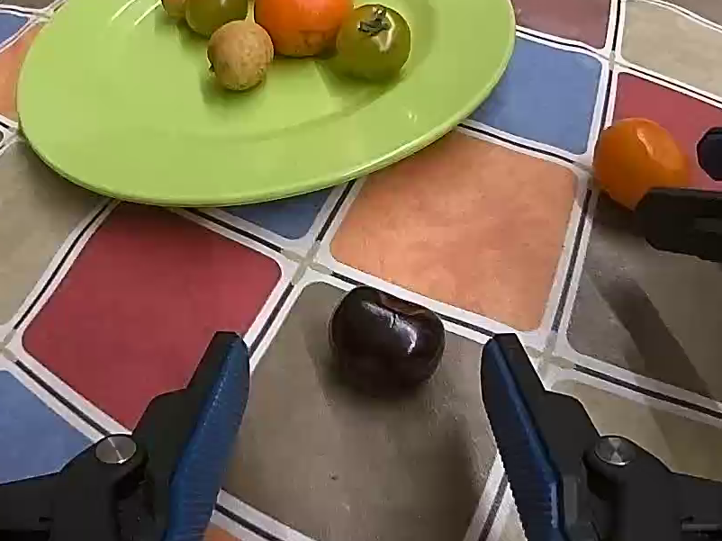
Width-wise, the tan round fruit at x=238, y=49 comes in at 1.0 inches.
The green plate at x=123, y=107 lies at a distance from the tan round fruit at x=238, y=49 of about 2.1 inches.
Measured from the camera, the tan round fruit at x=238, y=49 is 7.7 inches away.
